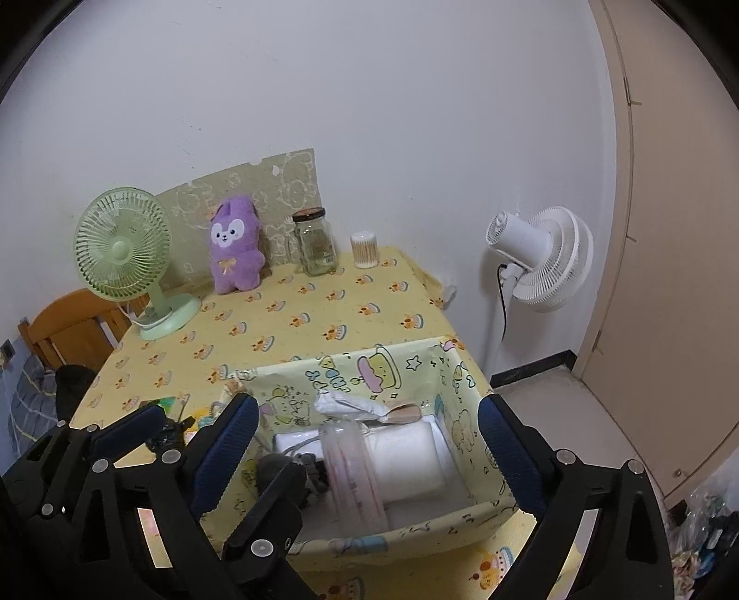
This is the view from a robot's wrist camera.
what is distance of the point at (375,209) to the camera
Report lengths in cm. 68.3
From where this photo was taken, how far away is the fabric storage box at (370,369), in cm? 23.9
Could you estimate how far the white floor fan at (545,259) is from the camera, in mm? 589
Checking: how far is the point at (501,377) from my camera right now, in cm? 114.5
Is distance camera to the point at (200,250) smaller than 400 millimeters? no
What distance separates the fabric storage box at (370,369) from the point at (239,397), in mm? 146
